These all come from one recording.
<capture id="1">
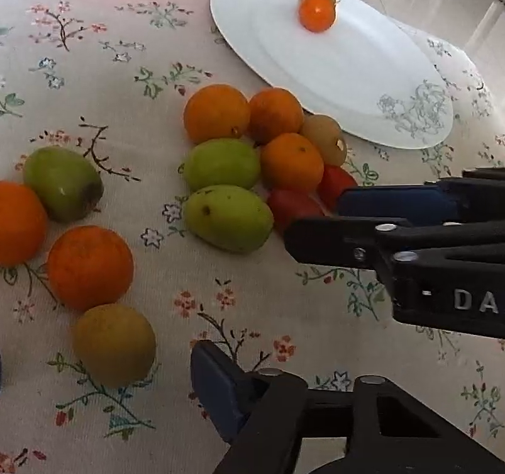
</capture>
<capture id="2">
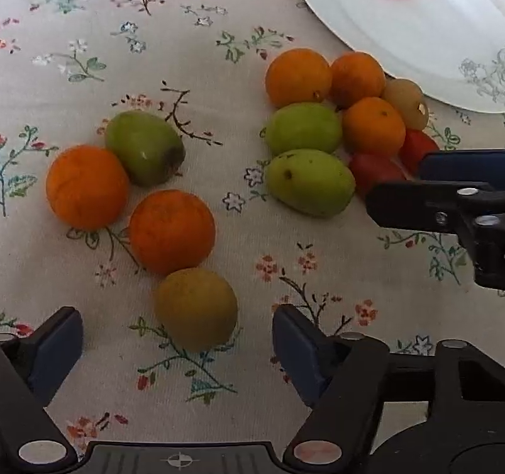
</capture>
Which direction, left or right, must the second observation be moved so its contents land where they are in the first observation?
left
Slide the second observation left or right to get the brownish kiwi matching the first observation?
left
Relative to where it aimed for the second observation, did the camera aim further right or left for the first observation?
right
